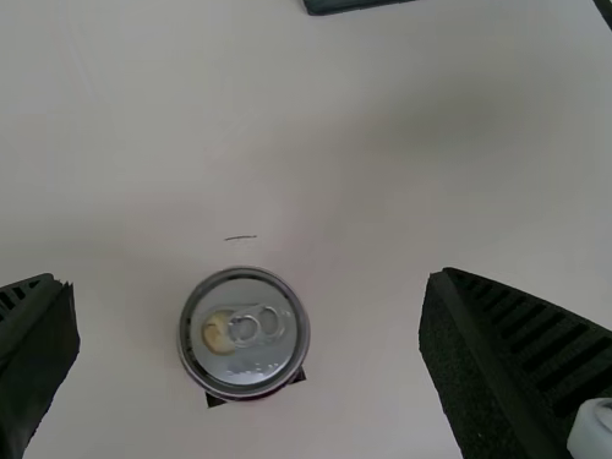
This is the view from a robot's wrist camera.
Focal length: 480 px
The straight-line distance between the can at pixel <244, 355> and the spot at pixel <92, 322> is 113 mm.
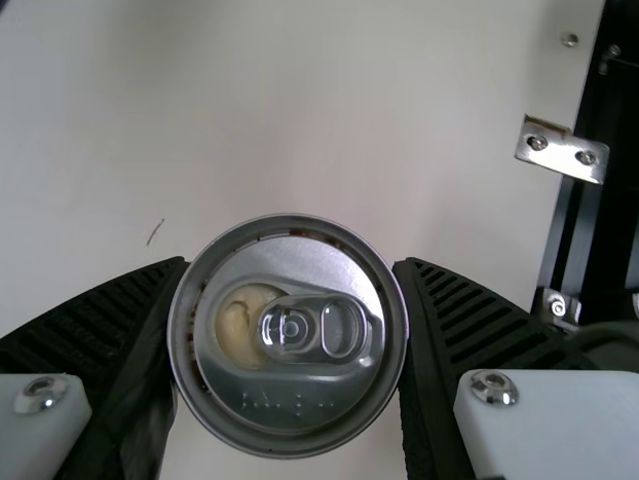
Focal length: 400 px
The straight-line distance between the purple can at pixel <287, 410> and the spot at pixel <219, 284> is 35 mm.
